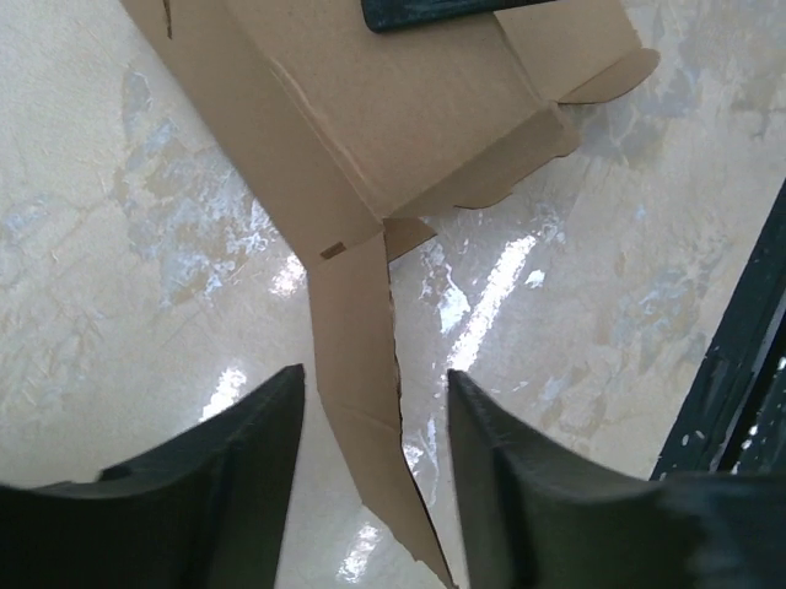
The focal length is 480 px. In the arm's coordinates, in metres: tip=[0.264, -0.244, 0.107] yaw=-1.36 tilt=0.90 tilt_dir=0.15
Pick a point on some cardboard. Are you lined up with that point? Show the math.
Cardboard: at (359, 131)
Spot straight below the gripper: (368, 357)
Offset right in the image ≈ -0.005 m
Offset up in the image ≈ 0.073 m
Image right, in the arm's axes = (cos(yaw), sin(yaw)) = (cos(-1.36), sin(-1.36)) = (0.209, -0.978)
Image up, in the arm's axes = (-sin(yaw), cos(yaw)) = (0.978, 0.209)
Move = offset right * image right + offset up * image up = -0.005 * (0.209, -0.978) + 0.073 * (0.978, 0.209) = (0.070, 0.020) m
Goal = tip + move = (0.264, -0.244) + (0.070, 0.020) = (0.334, -0.224) m
Length of the move = sqrt(0.070^2 + 0.020^2) = 0.073 m
Lined up (within 0.02 m)? 0.073 >= 0.02, so no
